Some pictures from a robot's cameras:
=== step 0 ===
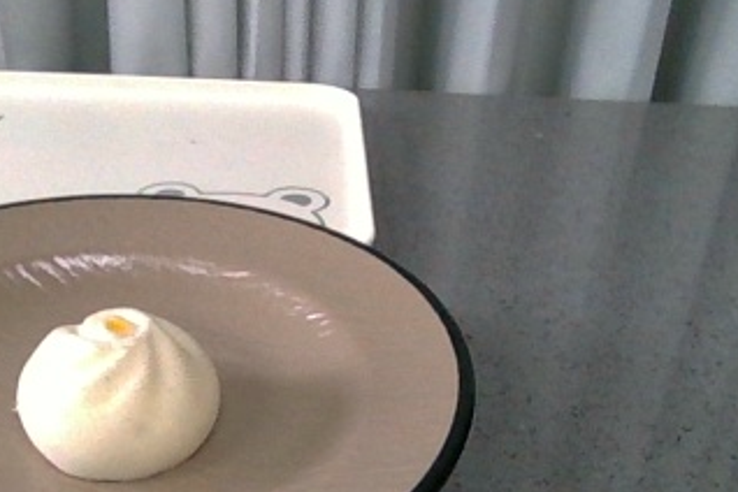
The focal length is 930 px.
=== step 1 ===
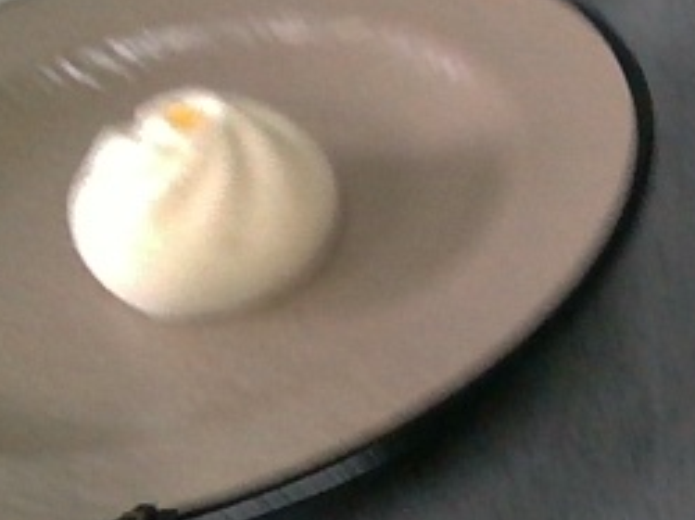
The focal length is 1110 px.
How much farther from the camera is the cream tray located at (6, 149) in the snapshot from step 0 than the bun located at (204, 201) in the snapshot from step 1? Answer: 0.327 m
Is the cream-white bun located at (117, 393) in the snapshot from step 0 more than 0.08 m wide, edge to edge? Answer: No
